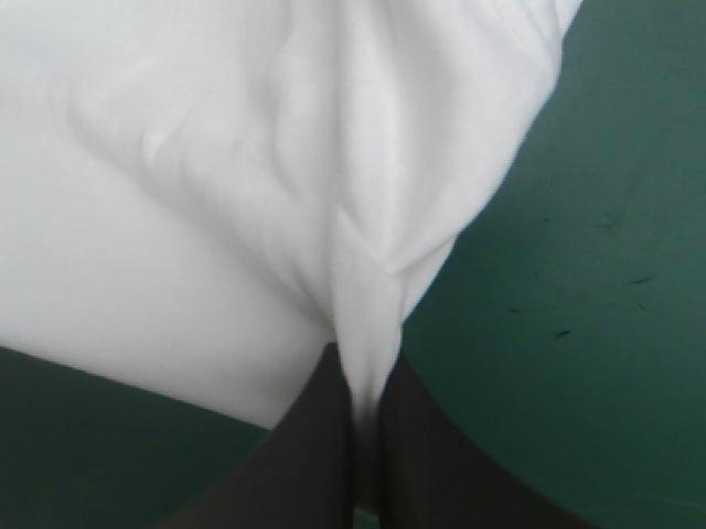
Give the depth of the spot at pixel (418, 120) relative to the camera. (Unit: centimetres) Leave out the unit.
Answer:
15.2
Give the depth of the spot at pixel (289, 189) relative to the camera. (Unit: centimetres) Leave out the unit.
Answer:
17.1
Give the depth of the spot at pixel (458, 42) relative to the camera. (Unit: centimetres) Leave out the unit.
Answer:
14.8
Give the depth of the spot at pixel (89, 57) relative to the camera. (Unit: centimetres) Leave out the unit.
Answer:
18.9
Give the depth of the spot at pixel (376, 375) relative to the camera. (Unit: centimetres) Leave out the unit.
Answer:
10.2
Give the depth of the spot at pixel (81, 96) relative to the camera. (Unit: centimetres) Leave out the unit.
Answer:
18.9
